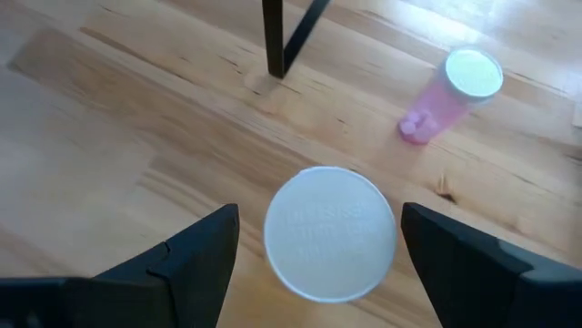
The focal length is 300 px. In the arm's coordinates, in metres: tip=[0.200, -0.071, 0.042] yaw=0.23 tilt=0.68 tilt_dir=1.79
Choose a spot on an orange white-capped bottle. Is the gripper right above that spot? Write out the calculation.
Orange white-capped bottle: at (330, 233)
Going straight down, the gripper lands at: (323, 215)
Gap right in the image ≈ 0.001 m
Gap up in the image ≈ -0.007 m
Image right, in the arm's axes = (cos(yaw), sin(yaw)) = (cos(0.23), sin(0.23)) = (0.974, 0.228)
Image up, in the arm's axes = (-sin(yaw), cos(yaw)) = (-0.228, 0.974)
Move = gap right × image right + gap up × image up = 0.001 × (0.974, 0.228) + (-0.007) × (-0.228, 0.974) = (0.003, -0.007) m
Goal = tip + move = (0.200, -0.071) + (0.003, -0.007) = (0.203, -0.078) m
Length of the move = √(0.003² + (-0.007)²) = 0.008 m
Lined up (within 0.02 m)? 0.008 < 0.02, so yes
